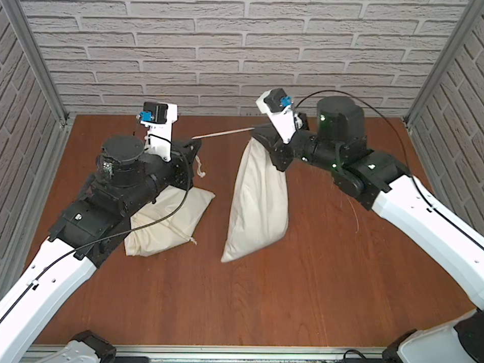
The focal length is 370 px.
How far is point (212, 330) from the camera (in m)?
0.817
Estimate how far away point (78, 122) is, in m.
1.225
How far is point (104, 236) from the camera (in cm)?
48.6
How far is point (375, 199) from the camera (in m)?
0.531
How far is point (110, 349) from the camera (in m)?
0.675
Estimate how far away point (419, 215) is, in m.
0.489
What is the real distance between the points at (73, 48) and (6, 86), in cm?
21.6
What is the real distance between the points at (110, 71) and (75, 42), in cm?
12.6
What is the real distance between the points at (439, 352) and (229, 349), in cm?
41.6
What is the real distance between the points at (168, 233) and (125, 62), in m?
0.531
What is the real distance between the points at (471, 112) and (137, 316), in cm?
99.5
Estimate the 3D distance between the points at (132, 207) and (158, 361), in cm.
44.5
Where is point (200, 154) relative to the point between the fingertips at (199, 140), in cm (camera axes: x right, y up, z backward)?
0.0, -2.6, -1.1
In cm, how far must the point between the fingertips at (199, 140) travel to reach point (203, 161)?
4.2
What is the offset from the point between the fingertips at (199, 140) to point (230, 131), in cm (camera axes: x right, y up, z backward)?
5.7, 1.8, -2.7
